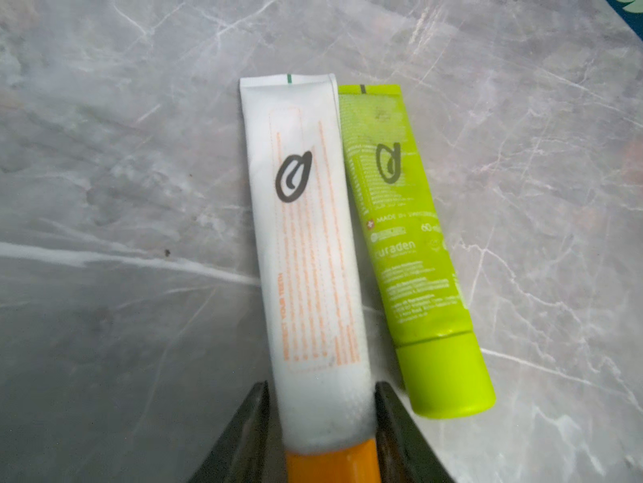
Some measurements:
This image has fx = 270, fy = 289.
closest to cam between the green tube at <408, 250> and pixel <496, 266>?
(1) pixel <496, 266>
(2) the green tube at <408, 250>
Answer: 2
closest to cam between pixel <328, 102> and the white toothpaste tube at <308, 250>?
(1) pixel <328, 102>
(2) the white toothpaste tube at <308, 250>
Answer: 2
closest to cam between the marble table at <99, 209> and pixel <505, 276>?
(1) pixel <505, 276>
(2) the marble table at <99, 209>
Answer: 2
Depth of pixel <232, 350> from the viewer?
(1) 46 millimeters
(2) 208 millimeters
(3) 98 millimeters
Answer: 3
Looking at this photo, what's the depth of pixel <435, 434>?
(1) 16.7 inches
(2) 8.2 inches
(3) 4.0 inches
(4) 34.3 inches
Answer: 3
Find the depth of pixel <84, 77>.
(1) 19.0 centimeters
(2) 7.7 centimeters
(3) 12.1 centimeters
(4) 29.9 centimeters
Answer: 3
